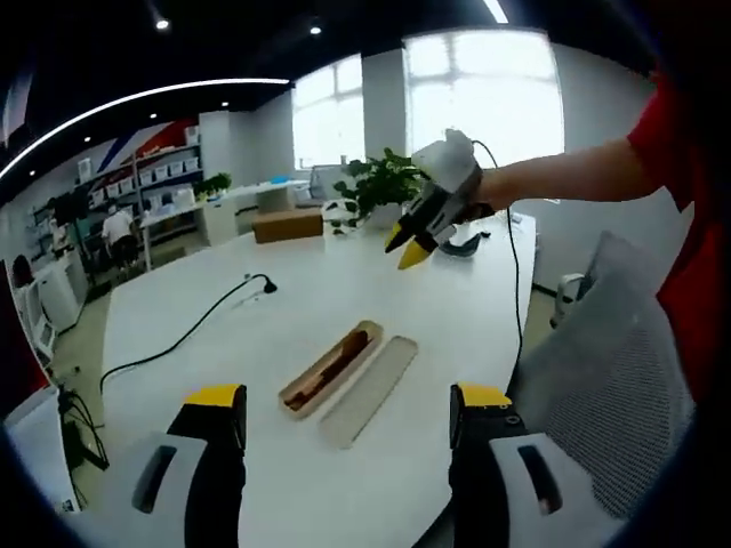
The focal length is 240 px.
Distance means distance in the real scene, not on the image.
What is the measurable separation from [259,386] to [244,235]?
91.5 cm

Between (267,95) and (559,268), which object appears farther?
(267,95)

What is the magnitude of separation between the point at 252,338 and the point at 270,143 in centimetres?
559.8

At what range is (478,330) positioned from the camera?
46.8 centimetres

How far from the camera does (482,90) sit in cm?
168.4

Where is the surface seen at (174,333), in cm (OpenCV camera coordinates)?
(-44.6, 13.8, 45.2)

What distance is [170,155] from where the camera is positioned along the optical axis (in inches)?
141.27

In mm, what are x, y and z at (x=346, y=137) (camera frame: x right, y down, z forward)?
(-176, -2145, 3298)

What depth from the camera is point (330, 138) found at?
138.91 inches

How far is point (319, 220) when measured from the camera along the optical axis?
1.00 metres

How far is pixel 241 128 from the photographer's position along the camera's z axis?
180.65 inches

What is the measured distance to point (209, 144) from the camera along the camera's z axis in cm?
416.5

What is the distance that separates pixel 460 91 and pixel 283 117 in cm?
370.4

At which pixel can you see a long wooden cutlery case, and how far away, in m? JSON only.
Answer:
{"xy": [329, 368], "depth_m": 0.381}

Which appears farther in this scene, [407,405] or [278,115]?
[278,115]

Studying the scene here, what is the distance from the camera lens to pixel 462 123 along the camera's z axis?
202.9 cm

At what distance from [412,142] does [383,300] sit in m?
2.64

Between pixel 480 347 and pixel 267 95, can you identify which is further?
pixel 267 95
